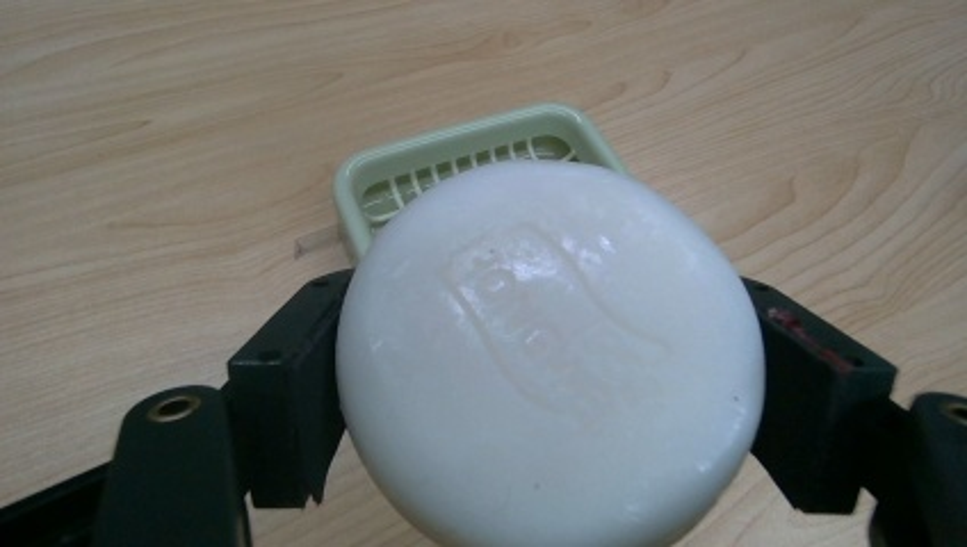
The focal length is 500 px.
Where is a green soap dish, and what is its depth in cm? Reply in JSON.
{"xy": [480, 149], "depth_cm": 22.7}
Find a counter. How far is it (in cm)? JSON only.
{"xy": [172, 137], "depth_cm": 24.0}
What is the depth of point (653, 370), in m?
0.067
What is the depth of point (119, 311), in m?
0.197
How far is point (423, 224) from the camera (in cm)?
7.7
